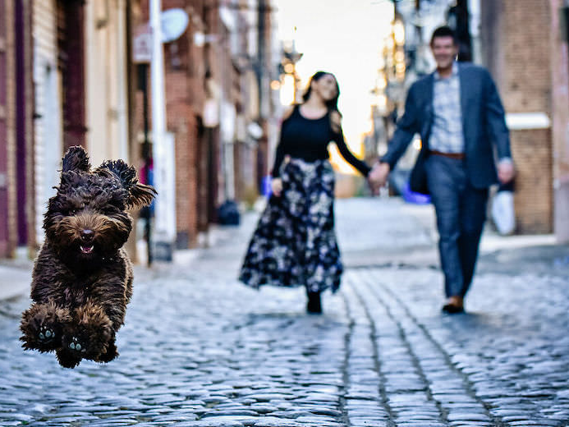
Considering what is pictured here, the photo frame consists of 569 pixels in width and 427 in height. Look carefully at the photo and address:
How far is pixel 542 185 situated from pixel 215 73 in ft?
40.7

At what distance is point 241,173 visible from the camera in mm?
45569

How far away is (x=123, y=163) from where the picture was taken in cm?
370

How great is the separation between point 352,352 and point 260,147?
169 ft

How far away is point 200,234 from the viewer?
25788mm

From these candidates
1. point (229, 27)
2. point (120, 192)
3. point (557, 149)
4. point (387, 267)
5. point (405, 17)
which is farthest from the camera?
point (405, 17)

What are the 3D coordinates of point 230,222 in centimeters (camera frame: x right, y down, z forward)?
(-147, 26, 3226)

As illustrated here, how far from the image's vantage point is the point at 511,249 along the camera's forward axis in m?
18.9

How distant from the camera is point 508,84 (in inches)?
972

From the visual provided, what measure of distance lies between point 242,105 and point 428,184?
38.0 m

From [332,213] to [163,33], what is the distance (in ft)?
36.2

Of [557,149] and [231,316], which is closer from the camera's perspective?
[231,316]

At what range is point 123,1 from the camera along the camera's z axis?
18041 mm

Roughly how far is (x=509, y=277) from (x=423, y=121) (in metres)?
4.56

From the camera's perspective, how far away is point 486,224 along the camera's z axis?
90.1 feet

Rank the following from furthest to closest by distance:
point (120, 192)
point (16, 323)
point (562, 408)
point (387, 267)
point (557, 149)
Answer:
point (557, 149) > point (387, 267) > point (16, 323) > point (562, 408) > point (120, 192)

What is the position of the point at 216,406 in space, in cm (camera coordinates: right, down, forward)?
(-29, 81, 497)

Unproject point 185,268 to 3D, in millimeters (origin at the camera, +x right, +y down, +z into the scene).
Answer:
(-1364, 768, 16443)

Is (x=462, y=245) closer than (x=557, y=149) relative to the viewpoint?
Yes

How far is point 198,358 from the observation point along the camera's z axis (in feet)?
22.0

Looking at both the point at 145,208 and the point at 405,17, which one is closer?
the point at 145,208

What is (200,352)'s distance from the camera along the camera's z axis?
6.97 metres

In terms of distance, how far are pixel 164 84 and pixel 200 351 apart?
1783 cm
